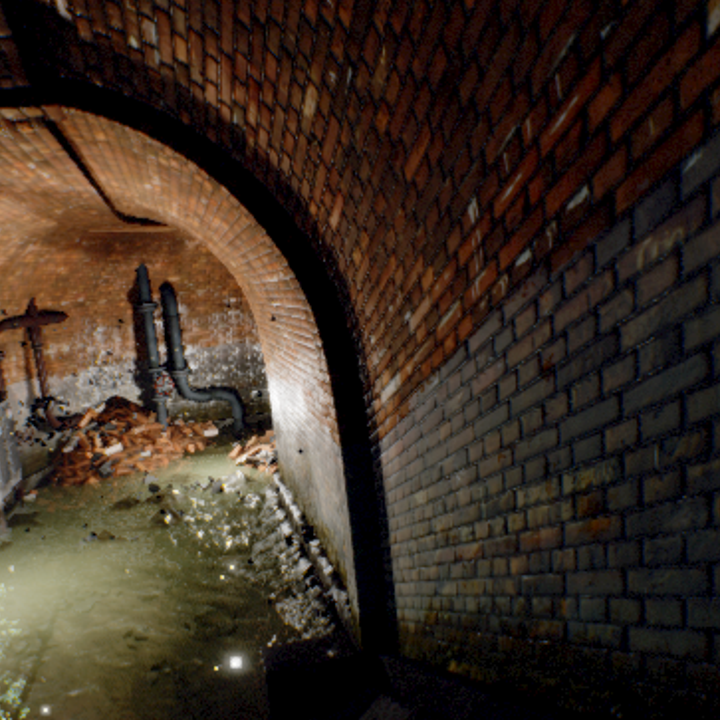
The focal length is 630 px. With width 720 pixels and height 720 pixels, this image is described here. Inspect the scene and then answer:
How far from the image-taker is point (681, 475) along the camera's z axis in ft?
5.75

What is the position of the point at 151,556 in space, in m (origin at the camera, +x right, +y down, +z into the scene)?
(-2.78, 2.61, 7.99)

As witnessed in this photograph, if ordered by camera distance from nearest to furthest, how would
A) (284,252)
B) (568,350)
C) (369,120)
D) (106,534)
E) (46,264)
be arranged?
(568,350) → (369,120) → (284,252) → (106,534) → (46,264)

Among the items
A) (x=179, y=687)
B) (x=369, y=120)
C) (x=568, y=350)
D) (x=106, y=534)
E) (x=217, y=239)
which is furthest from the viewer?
(x=106, y=534)

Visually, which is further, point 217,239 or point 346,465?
point 217,239

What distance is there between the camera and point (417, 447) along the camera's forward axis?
358cm

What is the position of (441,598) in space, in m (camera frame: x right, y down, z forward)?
(0.43, 1.33, 3.54)

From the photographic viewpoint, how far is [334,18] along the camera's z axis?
277cm

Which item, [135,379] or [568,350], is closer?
[568,350]

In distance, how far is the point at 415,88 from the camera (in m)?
2.65

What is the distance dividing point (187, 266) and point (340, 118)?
10.3 meters

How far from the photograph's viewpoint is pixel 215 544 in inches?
323

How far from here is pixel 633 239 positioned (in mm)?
1807

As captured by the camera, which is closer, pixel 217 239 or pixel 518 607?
pixel 518 607

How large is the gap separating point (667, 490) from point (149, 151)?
4.04 m

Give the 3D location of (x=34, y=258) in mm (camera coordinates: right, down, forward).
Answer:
(-5342, -1645, 9870)

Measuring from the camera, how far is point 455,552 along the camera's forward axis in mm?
3266

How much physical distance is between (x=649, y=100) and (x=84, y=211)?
7.33m

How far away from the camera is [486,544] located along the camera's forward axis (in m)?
2.90

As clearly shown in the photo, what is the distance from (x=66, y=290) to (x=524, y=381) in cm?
1086

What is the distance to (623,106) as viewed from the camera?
69.6 inches

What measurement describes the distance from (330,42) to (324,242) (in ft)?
4.38

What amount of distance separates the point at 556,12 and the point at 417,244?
1267 millimetres
